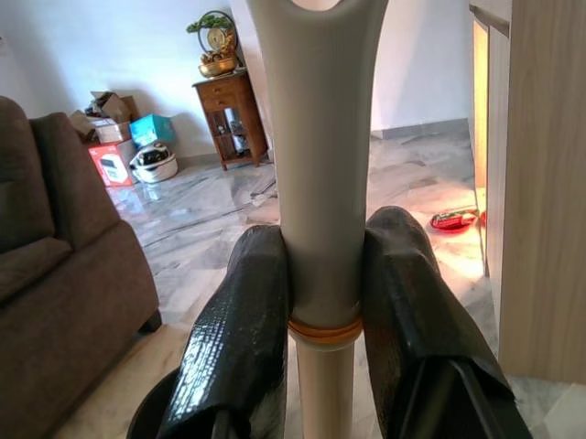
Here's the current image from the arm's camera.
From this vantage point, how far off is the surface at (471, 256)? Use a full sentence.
The range from the camera to the surface at (471, 256) is 135.1 cm.
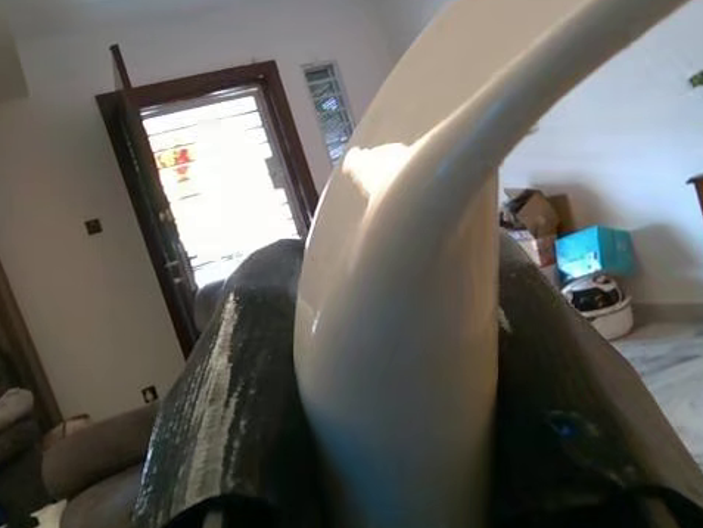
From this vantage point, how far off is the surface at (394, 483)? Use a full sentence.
The range from the camera to the surface at (394, 483) is 6.1 cm.
